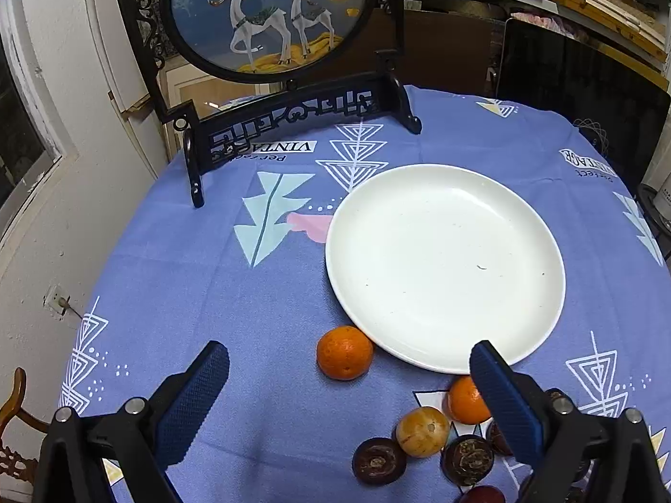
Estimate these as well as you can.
Is more or less of the white plate at [438, 259] found on the photo's left half than on its right half?
Less
Trimming the image upward from its lower edge, which of the dark brown round fruit at [377, 460] or the small orange at [346, 350] is the last to be trimmed off?
The small orange
